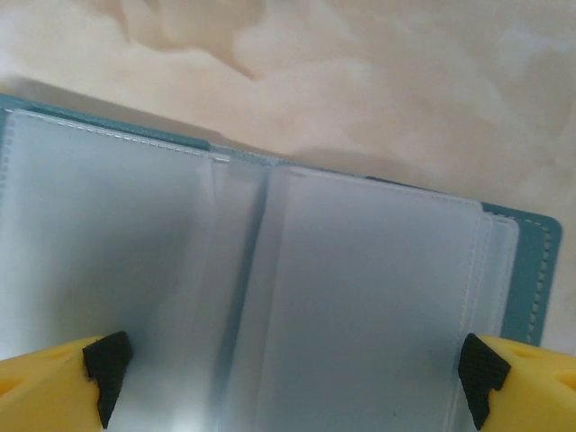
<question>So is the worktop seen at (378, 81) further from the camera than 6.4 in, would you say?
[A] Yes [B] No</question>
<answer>B</answer>
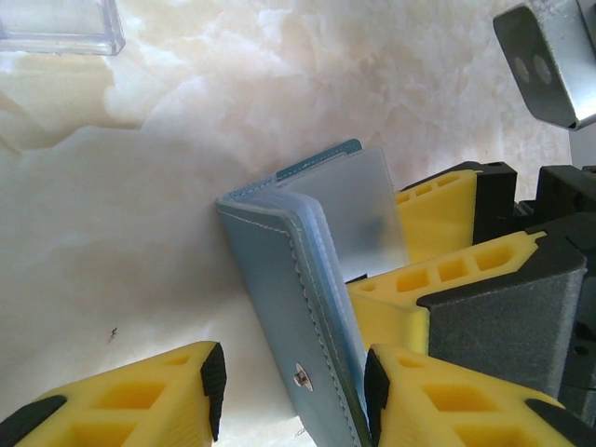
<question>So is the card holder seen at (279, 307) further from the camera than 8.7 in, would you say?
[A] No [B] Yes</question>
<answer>A</answer>
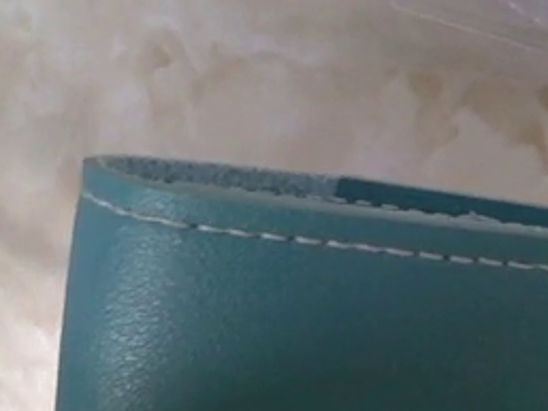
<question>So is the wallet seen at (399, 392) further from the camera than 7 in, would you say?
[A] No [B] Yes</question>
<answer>A</answer>
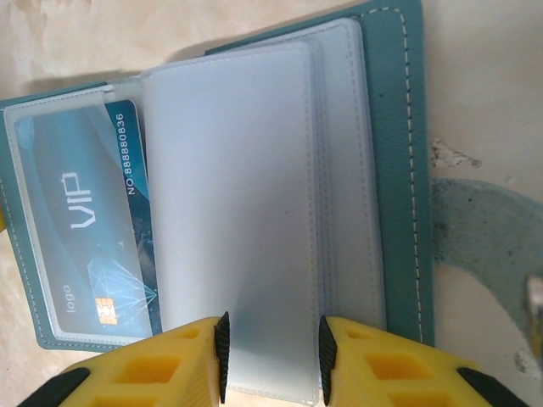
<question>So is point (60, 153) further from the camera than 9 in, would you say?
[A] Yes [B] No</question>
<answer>B</answer>
